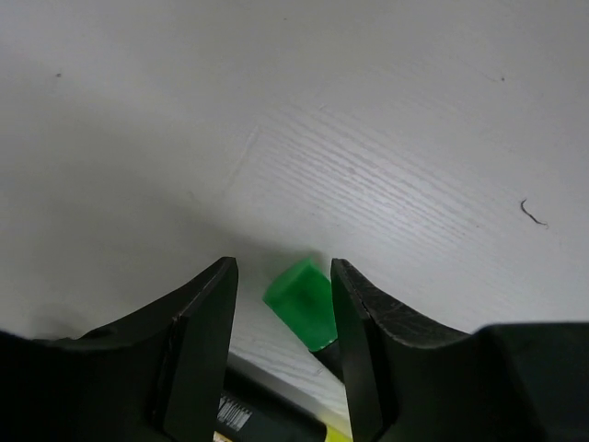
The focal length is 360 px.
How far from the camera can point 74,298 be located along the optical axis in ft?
0.474

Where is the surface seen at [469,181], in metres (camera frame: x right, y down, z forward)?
(0.081, -0.021, 0.167)

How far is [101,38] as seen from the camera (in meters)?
0.133

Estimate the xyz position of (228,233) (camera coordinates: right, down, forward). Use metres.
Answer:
(-0.029, 0.003, 0.152)

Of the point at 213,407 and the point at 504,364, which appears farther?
the point at 213,407

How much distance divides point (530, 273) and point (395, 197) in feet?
0.277

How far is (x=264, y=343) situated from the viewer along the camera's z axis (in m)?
0.161

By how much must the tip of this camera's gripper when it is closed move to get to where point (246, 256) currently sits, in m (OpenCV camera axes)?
(-0.016, -0.003, 0.005)

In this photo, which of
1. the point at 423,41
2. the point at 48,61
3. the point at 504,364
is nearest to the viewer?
the point at 504,364

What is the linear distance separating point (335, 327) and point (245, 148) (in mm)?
83

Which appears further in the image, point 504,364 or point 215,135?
point 215,135

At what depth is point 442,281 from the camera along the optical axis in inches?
6.77

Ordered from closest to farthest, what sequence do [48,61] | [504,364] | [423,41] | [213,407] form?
[504,364]
[213,407]
[48,61]
[423,41]

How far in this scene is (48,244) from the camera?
0.459ft

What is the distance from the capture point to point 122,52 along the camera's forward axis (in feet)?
0.444

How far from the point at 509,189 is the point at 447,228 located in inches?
1.44

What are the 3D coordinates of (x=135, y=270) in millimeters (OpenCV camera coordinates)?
(-66, 18, 147)

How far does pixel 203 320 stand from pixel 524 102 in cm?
17.0

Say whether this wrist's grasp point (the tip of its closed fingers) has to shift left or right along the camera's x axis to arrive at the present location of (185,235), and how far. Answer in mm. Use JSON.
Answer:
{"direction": "left", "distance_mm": 40}

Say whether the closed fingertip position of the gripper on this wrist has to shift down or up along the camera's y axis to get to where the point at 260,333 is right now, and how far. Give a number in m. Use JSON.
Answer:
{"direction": "down", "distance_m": 0.032}

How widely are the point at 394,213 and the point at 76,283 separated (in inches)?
5.40

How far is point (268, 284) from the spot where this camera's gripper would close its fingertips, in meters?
0.014

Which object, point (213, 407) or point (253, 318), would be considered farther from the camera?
point (253, 318)

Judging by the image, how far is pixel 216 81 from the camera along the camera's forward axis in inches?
5.61

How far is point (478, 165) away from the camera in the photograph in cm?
16.7

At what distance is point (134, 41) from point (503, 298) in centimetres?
20.2

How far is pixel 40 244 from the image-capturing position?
140mm
